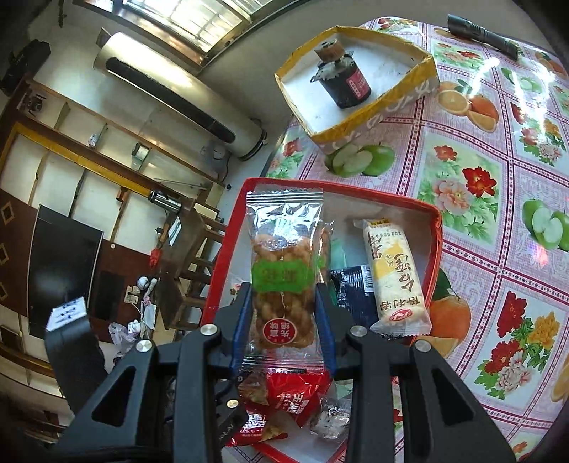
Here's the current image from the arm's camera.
Question: is point (397, 192) nearer to camera compared to point (261, 84)
Answer: yes

Question: Is point (173, 289) more remote from the camera than point (348, 211)?
Answer: yes

Question: If you stretched a string from point (121, 89) straight to point (173, 289), how long would it be? Give it in millimeters.
Answer: 1736

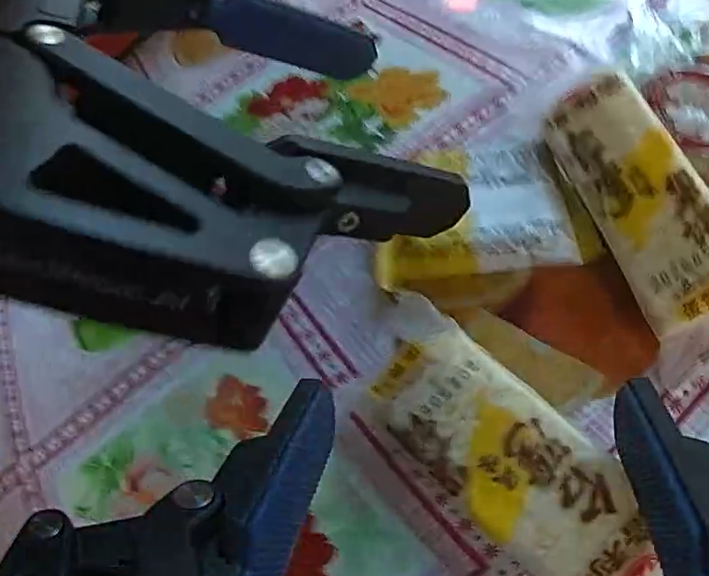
Question: is point (281, 342) nearer to camera compared to point (176, 17)
Answer: no

Question: Is point (54, 415) more remote from the camera than point (564, 380)?
Answer: yes

Question: If you stretched a string from point (240, 470) straight to point (54, 415), how long would it be? Give it in millimeters.
Answer: 136

